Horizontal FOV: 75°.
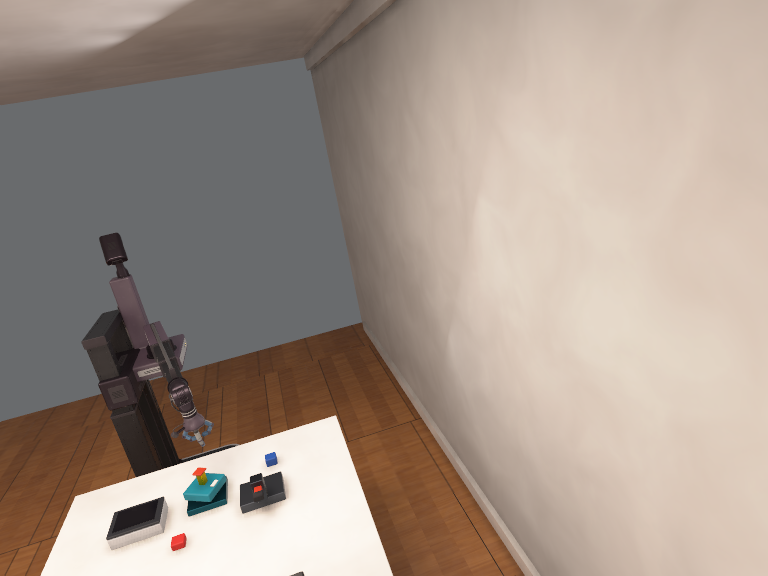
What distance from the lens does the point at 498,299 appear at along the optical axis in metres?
1.938

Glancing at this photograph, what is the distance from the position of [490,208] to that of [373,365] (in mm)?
2945

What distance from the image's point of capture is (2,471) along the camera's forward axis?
3.958 m

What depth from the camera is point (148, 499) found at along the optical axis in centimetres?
220.5

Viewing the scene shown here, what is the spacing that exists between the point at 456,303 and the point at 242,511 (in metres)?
1.297

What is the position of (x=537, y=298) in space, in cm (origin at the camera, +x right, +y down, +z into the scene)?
(50.4, 3.4, 164.4)

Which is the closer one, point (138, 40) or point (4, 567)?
point (138, 40)

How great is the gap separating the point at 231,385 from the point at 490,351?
3.188m

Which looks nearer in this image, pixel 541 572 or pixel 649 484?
pixel 649 484

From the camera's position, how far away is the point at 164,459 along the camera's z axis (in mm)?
3140

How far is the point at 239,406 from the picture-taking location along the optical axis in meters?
4.268

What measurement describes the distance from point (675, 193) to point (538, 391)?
3.223 feet

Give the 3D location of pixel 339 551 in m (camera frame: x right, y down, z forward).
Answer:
(-0.157, 0.930, 1.766)

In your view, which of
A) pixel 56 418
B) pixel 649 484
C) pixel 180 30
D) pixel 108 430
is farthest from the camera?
pixel 56 418

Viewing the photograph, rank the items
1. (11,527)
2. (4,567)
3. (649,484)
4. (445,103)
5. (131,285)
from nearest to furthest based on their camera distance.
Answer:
(649,484)
(445,103)
(131,285)
(4,567)
(11,527)

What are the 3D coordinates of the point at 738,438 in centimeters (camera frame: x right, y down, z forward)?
(71.3, 30.3, 100.6)

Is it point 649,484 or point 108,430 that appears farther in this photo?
point 108,430

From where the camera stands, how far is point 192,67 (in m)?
3.930

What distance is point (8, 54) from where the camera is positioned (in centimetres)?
240.1

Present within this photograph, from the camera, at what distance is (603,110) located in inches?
44.77

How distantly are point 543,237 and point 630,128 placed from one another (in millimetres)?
483

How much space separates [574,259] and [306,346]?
13.326 ft

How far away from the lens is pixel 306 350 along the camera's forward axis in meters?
5.077
